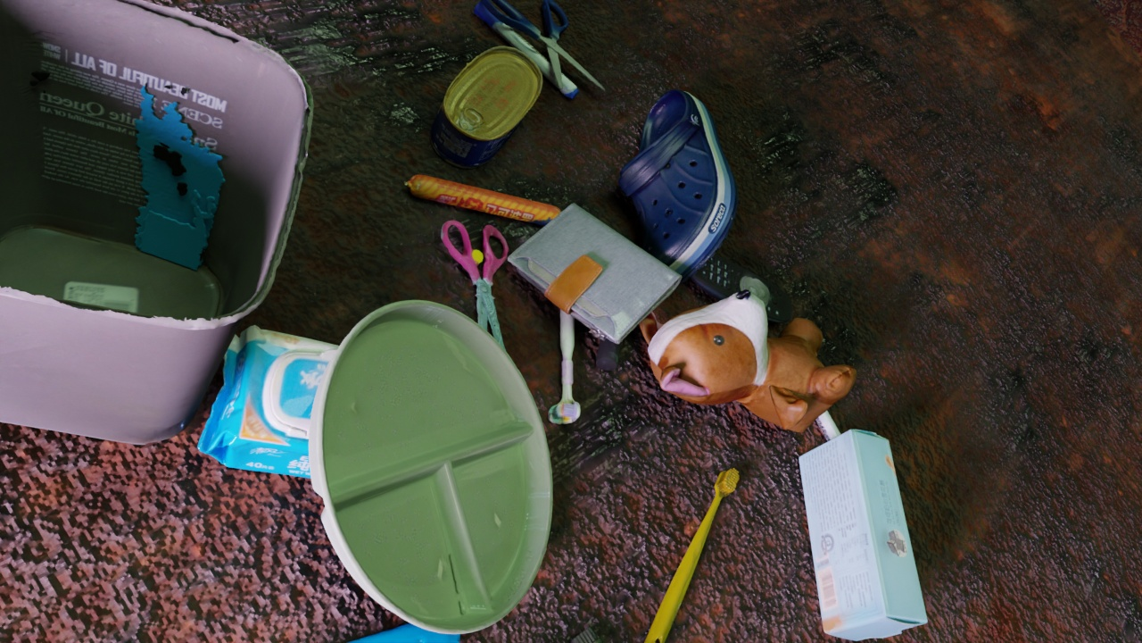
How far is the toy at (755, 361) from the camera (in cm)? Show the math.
Opposite edges: (641, 324), (853, 384)
Physical span across the view ≈ 20.4 cm
Span in pixels = √((853 − 641)² + (384 − 324)²) = 220 px
Focal length ≈ 820 px
Depth = focal length × physical span / span in pixels = 820 × 20.4 / 220 = 76.0 cm
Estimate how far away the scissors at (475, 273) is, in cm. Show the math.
Opposite edges: (448, 220), (503, 347)
Physical span across the view ≈ 12.4 cm
Span in pixels = √((503 − 448)² + (347 − 220)²) = 138 px
Depth = focal length × physical span / span in pixels = 820 × 12.4 / 138 = 73.7 cm
